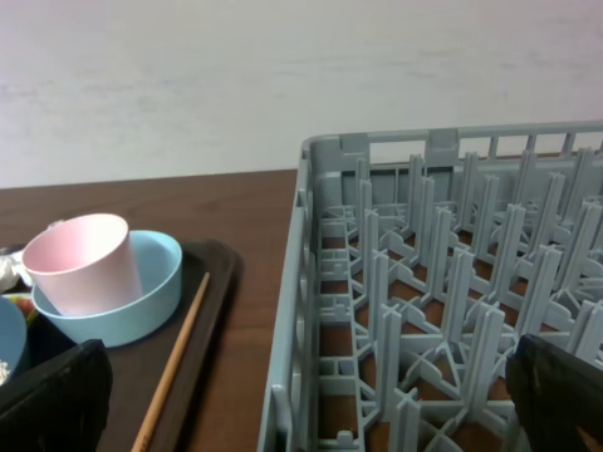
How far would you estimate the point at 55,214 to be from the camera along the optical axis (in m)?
0.556

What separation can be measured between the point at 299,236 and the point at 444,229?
0.117 meters

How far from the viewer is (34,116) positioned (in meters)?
0.588

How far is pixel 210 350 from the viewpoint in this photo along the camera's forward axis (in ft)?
1.043

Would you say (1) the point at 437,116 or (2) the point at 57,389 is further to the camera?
(1) the point at 437,116

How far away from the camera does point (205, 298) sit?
1.219 ft

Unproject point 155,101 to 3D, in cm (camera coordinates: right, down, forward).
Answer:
(-20.6, -17.6, 57.2)

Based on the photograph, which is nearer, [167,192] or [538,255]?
[538,255]

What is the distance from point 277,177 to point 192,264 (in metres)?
0.221

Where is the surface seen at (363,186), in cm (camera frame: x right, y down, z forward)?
(6.6, -4.2, 43.0)

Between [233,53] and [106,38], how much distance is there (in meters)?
0.168

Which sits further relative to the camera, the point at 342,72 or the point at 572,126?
the point at 342,72

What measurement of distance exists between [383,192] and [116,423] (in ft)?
1.115

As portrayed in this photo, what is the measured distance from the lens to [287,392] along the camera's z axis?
0.173m

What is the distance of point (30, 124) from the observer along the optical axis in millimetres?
595

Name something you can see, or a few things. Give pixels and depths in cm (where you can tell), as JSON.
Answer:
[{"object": "light blue bowl", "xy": [162, 289], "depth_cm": 32.4}, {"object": "pink cup", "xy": [87, 263]}]

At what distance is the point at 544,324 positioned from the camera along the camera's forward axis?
30.5 cm

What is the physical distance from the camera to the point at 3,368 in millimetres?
307
